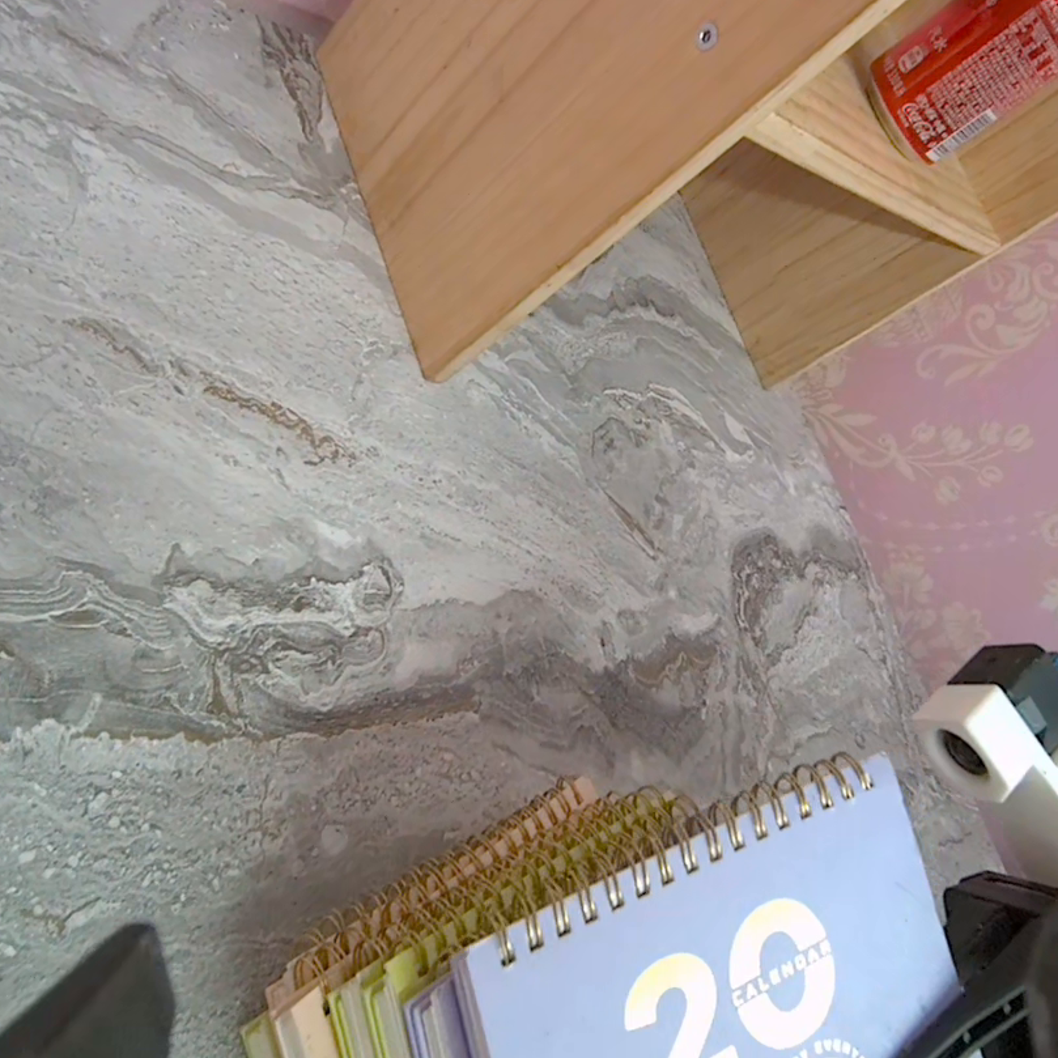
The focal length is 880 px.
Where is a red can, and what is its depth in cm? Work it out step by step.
Location: (1029, 17)
Opposite edges: (951, 3), (1027, 98)
Span in pixels = √((1027 − 951)² + (98 − 3)²) = 122 px
Real span ≈ 6.2 cm
Distance = focal length × real span / span in pixels = 880 × 6.2 / 122 = 44.7 cm
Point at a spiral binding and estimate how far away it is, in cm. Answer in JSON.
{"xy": [820, 780], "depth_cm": 28.5}
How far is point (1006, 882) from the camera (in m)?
0.33
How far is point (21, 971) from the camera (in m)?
0.24
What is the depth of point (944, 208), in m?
0.54
